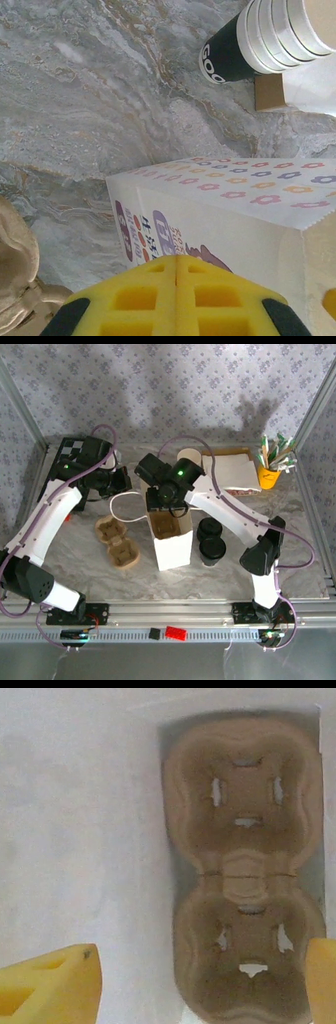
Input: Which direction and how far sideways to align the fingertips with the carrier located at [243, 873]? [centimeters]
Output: 3.0 cm to the right
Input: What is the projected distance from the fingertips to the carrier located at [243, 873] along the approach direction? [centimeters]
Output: 15.8 cm
